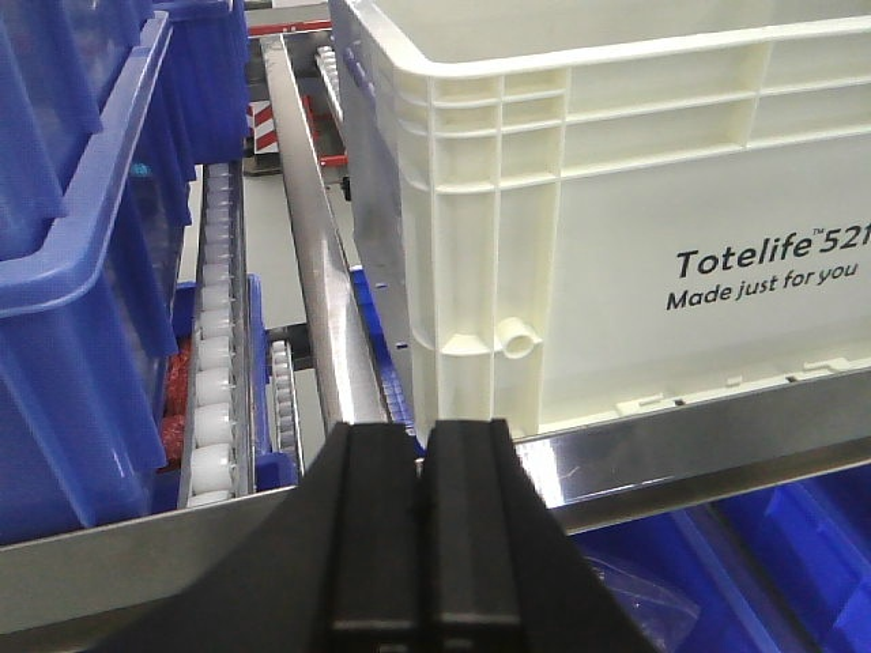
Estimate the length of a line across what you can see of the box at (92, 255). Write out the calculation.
Actual span ≈ 24.6 cm
Edge pixels: (65, 529), (109, 95)
Apparent span = √((109 − 65)² + (529 − 95)²) = 436 px
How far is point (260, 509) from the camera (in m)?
0.345
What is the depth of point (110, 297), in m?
0.309
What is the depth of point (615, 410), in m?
0.391
